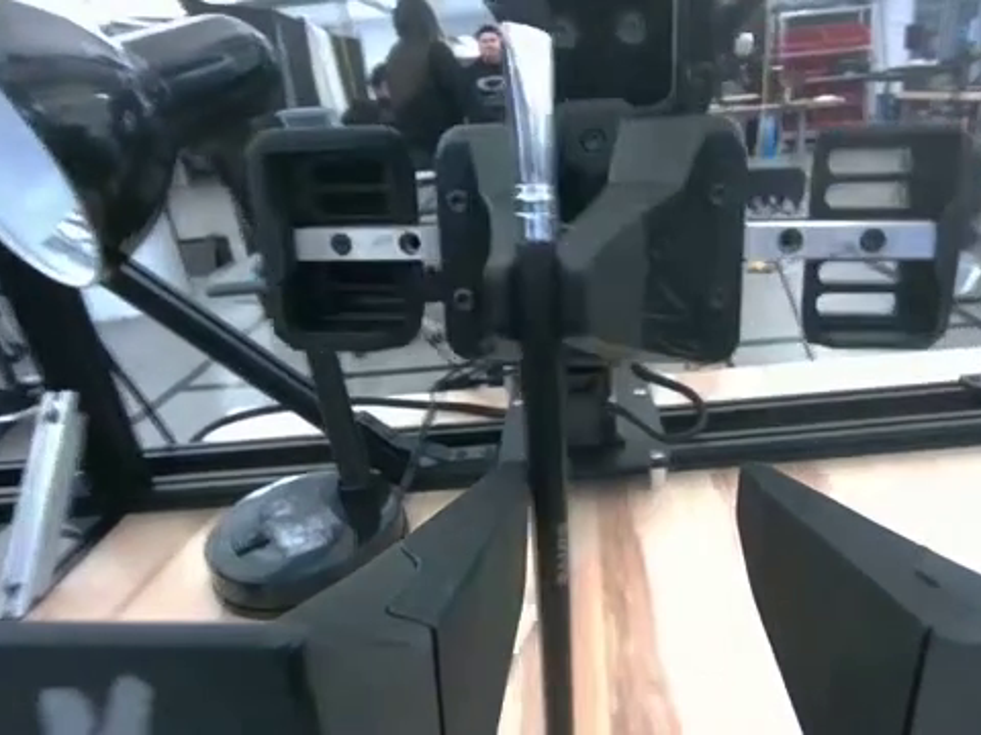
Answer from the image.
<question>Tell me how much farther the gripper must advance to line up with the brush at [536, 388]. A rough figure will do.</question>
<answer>About 1cm.</answer>
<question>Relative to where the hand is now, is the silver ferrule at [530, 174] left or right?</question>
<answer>Left.</answer>
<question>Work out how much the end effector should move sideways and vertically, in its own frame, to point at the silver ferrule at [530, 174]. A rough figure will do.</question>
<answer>2cm to the left, then 5cm up.</answer>
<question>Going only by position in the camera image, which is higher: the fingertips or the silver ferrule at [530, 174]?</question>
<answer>The silver ferrule at [530, 174].</answer>
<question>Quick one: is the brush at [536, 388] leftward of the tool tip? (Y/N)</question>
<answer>Y.</answer>
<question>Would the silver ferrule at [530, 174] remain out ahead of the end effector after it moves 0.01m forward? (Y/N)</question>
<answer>Y.</answer>
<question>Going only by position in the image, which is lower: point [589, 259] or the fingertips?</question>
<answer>The fingertips.</answer>
